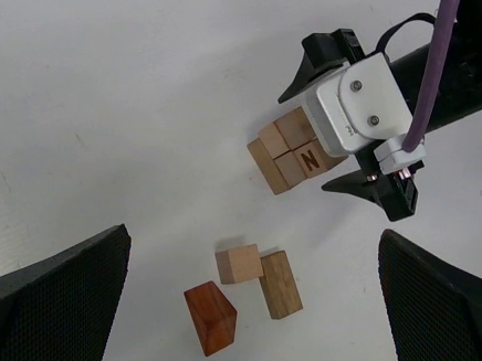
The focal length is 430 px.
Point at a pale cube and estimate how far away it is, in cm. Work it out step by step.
Position in the image: (239, 263)
Endpoints: (217, 269), (260, 258)
Size in pixels = sqrt((260 - 217)**2 + (269 - 258)**2) = 44 px
Real size ~ 4.0 cm
Distance from the camera = focal length * real size / size in pixels = 430 * 4.0 / 44 = 39.1 cm
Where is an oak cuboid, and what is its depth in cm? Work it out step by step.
Position in the image: (280, 284)
Endpoints: (268, 253), (288, 315)
Size in pixels = sqrt((288 - 268)**2 + (315 - 253)**2) = 65 px
Real size ~ 6.1 cm
Distance from the camera = focal length * real size / size in pixels = 430 * 6.1 / 65 = 40.4 cm
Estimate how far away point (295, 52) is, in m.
0.51
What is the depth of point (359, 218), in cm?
49.9
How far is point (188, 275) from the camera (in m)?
0.38
